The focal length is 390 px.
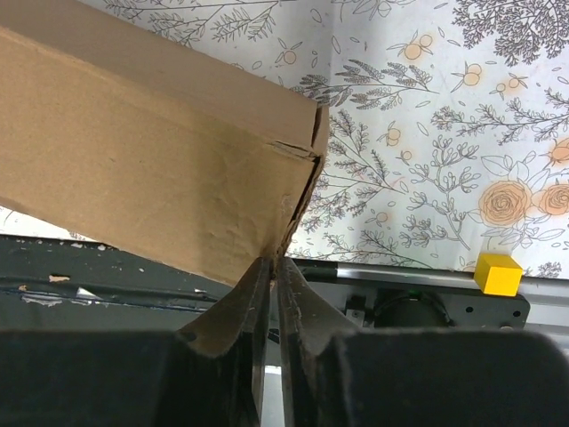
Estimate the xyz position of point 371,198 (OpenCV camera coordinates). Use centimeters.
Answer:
(7.2, -1.2, 32.2)

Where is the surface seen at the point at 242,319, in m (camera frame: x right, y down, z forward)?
(-0.009, 0.024, 0.086)

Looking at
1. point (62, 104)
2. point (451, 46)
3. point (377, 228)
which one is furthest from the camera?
point (377, 228)

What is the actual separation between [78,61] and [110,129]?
0.92 inches

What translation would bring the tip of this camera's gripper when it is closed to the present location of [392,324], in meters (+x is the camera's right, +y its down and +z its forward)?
(0.092, 0.070, 0.164)

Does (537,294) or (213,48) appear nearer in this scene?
(213,48)

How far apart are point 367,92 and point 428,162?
0.074 meters

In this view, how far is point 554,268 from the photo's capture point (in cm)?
33.0

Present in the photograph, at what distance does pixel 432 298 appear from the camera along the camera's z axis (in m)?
0.334

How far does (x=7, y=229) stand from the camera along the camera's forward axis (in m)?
0.365

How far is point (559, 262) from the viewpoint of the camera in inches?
12.90

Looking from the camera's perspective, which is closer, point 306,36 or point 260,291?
point 260,291

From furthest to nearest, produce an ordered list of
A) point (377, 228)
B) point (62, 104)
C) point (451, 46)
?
point (377, 228) → point (451, 46) → point (62, 104)

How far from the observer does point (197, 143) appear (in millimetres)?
130

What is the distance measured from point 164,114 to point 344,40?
0.199m

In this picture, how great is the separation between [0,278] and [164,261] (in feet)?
1.147

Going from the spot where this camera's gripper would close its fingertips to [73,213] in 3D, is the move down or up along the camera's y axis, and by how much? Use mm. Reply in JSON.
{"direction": "up", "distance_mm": 20}

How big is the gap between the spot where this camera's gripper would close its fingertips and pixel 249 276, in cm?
3.1

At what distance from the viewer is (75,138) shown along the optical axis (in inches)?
5.16

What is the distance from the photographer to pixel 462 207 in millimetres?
318

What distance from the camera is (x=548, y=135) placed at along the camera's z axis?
293 mm

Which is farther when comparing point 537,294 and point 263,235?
point 537,294

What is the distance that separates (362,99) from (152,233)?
0.211m

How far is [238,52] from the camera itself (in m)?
0.290

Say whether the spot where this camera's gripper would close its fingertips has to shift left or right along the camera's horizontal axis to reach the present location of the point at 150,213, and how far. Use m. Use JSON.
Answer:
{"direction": "left", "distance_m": 0.044}

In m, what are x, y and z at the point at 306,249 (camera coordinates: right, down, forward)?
(0.019, 0.032, 0.344)

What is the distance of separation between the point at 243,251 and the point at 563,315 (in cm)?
33.9
